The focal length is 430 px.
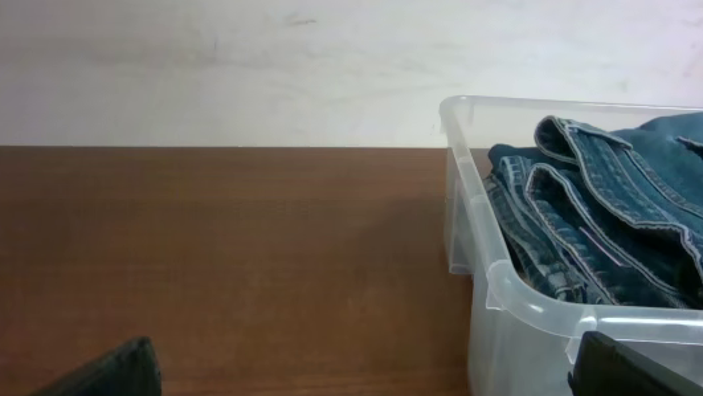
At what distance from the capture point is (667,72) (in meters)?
0.582

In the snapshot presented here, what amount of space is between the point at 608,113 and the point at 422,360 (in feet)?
0.892

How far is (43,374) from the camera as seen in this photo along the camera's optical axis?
29.2 centimetres

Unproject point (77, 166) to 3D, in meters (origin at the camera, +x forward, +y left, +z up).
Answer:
(0.570, 0.354, 0.041)

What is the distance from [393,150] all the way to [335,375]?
0.390 metres

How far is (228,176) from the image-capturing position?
0.548m

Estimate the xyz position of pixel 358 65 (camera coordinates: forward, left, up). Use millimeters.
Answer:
(580, -10, 177)

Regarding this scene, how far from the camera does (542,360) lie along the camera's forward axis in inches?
7.24

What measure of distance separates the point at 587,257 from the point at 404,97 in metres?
0.412

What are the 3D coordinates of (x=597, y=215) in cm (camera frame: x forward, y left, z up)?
(24.4, -14.5, -1.0)

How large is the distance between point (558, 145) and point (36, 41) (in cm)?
62.8

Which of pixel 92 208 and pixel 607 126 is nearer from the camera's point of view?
pixel 607 126

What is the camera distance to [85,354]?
30.6cm

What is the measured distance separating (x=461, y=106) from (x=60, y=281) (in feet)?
1.246

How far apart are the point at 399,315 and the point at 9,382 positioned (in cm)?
26.8

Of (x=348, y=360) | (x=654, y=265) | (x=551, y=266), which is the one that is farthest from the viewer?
(x=348, y=360)

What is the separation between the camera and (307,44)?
56.7 centimetres

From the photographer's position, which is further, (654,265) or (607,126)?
(607,126)

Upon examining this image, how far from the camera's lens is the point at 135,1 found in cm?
54.2

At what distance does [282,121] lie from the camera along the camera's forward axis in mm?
616

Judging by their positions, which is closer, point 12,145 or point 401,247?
point 401,247

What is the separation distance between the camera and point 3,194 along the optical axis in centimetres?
50.6

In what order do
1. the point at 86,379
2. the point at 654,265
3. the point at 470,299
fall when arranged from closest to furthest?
the point at 86,379 < the point at 654,265 < the point at 470,299
